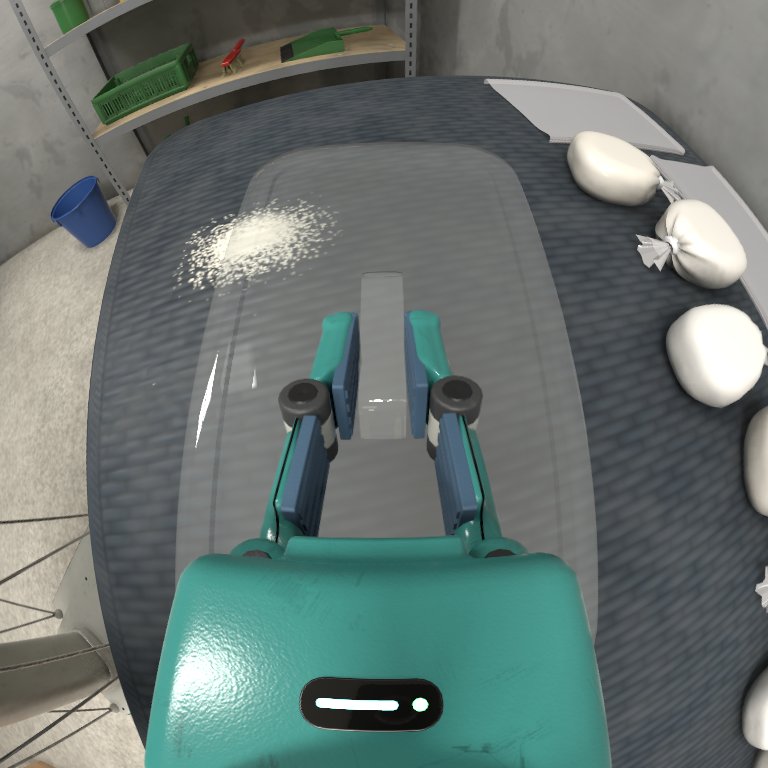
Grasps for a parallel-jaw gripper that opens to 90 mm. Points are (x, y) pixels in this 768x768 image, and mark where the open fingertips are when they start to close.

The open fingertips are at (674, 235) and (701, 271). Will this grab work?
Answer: No

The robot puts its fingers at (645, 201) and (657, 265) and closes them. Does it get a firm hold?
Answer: No

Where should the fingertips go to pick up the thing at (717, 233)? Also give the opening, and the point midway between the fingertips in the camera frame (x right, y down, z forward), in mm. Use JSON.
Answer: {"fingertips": [[659, 216], [716, 294]], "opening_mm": 90, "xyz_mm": [271, -117, 237]}

